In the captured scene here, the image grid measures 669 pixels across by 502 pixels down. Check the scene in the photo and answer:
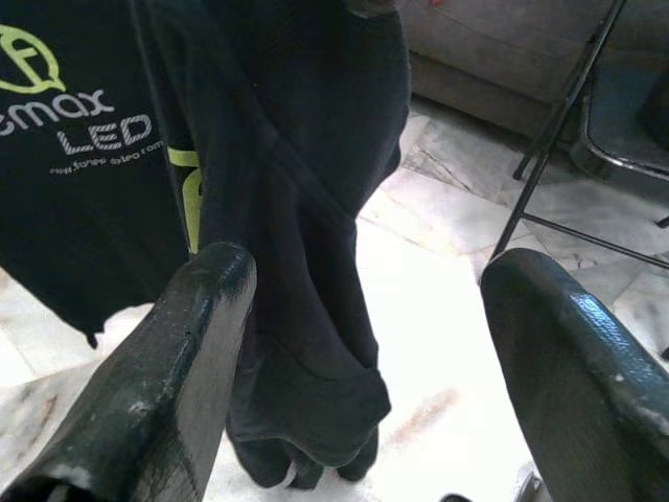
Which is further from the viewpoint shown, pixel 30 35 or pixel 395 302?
pixel 395 302

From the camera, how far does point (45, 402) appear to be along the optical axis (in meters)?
0.772

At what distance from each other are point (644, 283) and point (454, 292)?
1.515 feet

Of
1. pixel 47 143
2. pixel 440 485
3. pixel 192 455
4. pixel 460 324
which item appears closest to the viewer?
pixel 192 455

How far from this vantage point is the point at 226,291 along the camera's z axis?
7.8 centimetres

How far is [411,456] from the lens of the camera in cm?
74.7

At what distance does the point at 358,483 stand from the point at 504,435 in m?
0.284

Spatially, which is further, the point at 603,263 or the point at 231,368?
the point at 603,263

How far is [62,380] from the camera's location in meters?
0.796

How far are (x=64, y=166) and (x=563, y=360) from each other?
524mm

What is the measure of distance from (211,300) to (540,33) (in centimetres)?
111.3

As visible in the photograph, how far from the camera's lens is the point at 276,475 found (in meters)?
0.647

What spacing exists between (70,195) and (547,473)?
550mm

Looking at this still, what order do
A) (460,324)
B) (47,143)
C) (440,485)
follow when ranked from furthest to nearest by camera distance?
(460,324), (440,485), (47,143)

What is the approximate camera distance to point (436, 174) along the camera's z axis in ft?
3.890

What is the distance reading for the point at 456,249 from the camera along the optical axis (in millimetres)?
1024

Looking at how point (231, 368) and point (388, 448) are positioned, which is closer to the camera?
point (231, 368)

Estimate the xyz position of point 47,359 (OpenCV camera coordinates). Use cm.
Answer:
(-56.1, 20.1, 81.9)

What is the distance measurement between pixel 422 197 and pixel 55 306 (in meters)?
0.857

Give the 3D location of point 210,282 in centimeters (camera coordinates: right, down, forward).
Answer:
(-2.2, 0.5, 7.5)

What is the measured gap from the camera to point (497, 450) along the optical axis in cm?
75.8

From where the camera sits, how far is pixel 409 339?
2.879 ft

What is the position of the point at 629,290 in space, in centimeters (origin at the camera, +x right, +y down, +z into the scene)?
(68.7, 7.8, 97.3)
